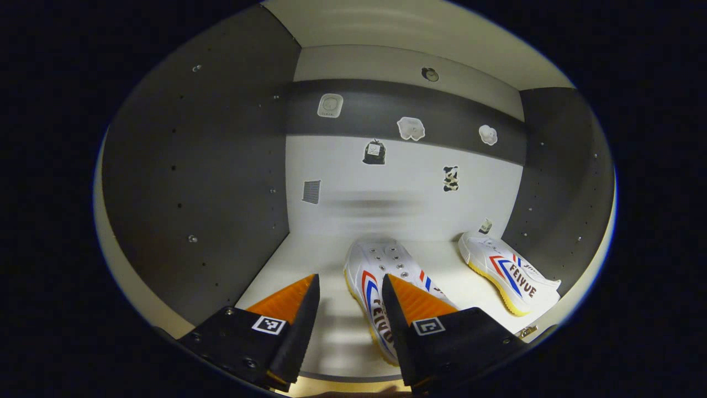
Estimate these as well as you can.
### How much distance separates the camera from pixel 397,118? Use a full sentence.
Looking through the camera, pixel 397,118 is about 23.3 cm away.

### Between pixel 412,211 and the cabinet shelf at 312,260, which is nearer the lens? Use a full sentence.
In the comparison between the cabinet shelf at 312,260 and pixel 412,211, the closer to the camera is the cabinet shelf at 312,260.

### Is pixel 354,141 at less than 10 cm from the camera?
no

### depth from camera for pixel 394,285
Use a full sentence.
The distance from the camera to pixel 394,285 is 11.8 cm.

